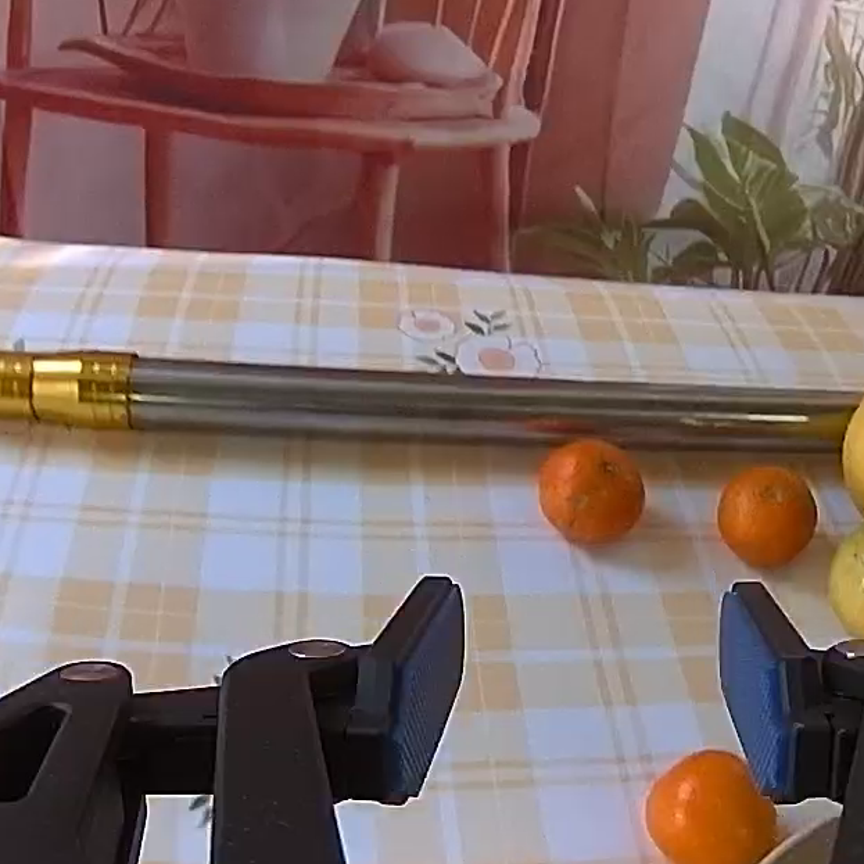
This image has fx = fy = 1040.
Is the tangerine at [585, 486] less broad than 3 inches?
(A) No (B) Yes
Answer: (B)
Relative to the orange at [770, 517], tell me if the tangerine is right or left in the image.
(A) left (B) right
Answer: (A)
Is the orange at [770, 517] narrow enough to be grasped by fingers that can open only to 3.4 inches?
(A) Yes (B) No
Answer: (A)
